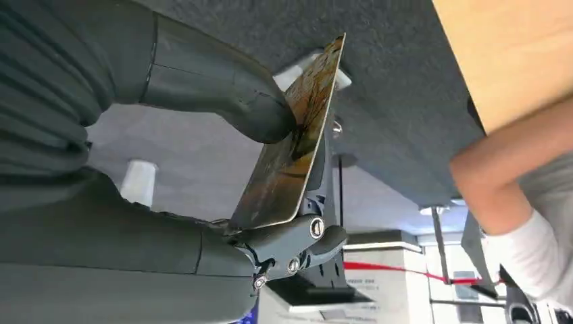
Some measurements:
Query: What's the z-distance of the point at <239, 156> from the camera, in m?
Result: about 2.510 m
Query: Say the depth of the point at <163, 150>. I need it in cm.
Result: about 244.3 cm
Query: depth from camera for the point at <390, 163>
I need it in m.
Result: about 2.530 m
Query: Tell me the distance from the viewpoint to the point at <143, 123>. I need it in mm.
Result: about 2014 mm
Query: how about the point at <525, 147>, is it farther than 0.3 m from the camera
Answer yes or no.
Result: yes
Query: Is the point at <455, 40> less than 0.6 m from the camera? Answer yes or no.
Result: yes
